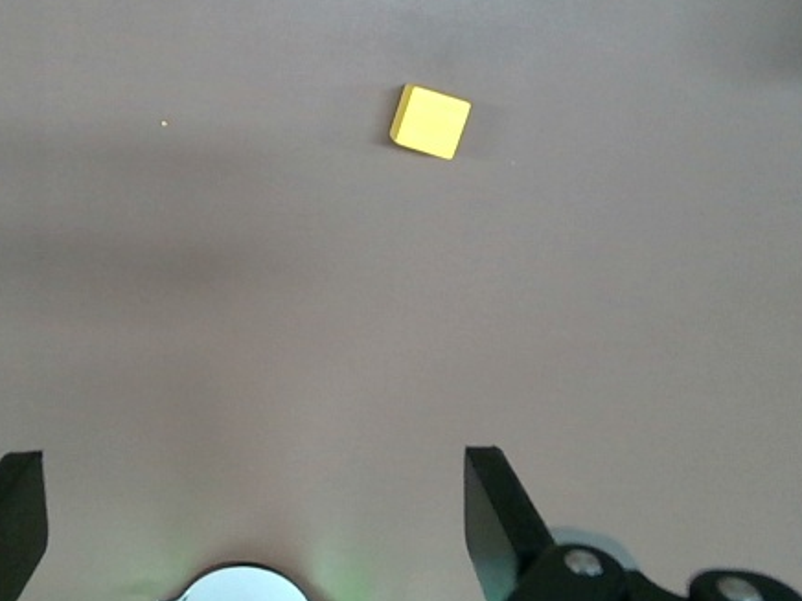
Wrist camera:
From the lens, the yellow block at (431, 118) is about 57.9 cm away.
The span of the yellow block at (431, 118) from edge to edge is 5.4 cm.
